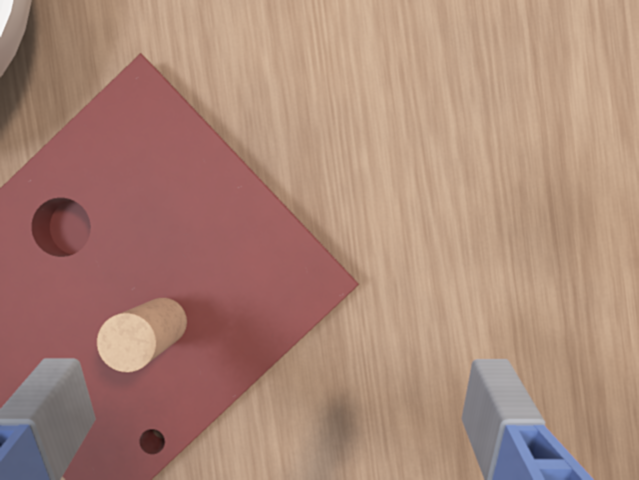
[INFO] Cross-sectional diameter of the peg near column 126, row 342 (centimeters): 1.9
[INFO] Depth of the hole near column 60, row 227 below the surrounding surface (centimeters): 1.2
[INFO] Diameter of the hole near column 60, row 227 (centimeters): 2.3
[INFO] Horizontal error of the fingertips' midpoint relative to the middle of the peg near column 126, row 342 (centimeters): 5.1
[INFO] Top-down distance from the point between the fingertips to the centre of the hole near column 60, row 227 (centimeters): 9.9
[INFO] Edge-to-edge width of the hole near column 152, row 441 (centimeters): 1.0
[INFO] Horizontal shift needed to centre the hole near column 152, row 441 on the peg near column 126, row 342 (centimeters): 4.7
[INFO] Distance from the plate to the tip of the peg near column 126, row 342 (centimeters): 3.2
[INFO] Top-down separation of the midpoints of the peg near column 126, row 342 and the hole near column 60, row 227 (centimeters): 5.4
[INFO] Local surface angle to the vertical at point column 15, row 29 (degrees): 20
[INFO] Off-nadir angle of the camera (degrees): 1
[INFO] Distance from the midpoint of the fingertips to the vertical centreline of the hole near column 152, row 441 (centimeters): 7.0
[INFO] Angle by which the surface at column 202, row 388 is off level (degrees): 0
